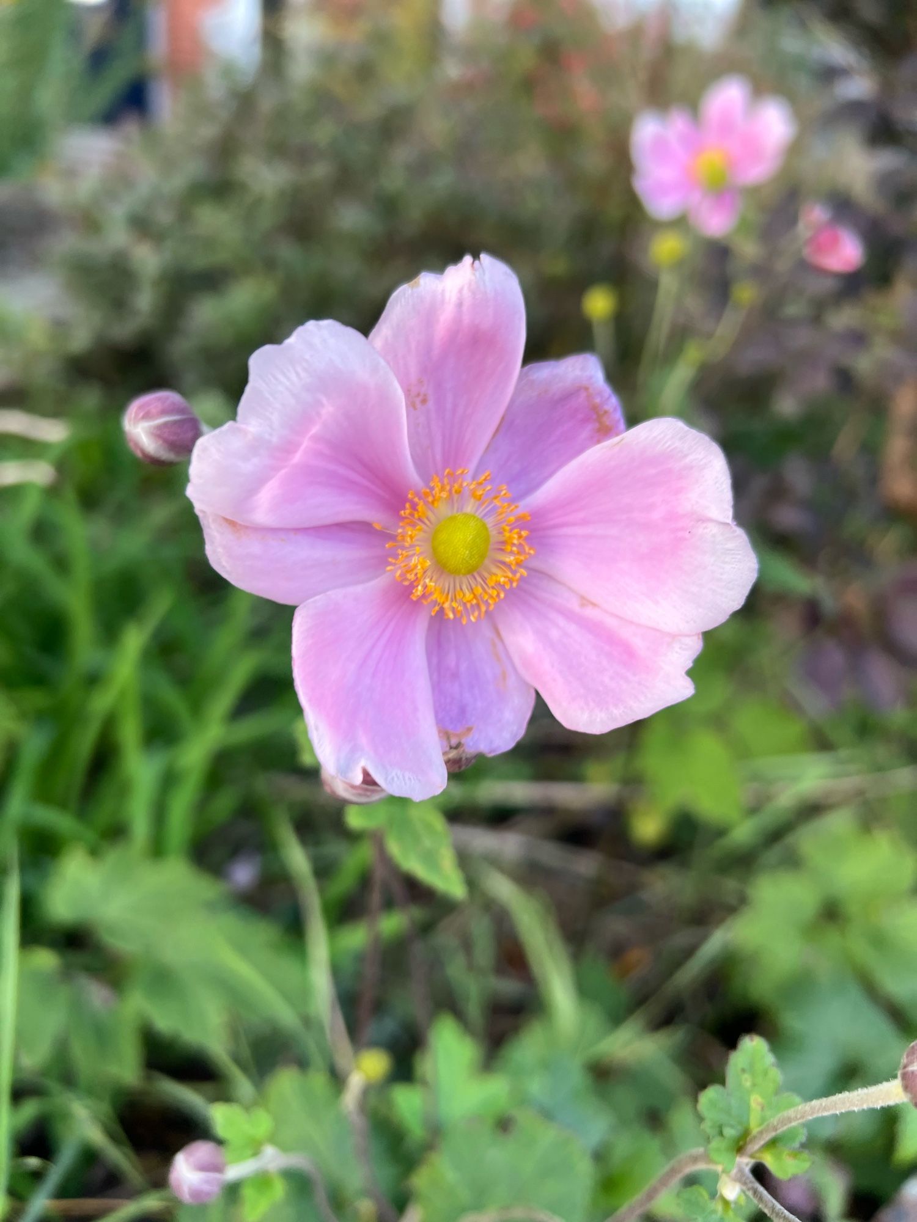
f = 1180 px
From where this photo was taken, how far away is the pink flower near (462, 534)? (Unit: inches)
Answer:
5.9 inches
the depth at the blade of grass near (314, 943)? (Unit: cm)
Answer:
22.8 centimetres
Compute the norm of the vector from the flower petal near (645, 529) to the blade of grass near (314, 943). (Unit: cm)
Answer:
12.2 centimetres
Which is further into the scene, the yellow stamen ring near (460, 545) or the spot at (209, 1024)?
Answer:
the spot at (209, 1024)
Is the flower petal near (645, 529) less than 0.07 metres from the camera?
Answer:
no
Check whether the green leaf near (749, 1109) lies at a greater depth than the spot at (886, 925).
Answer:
no
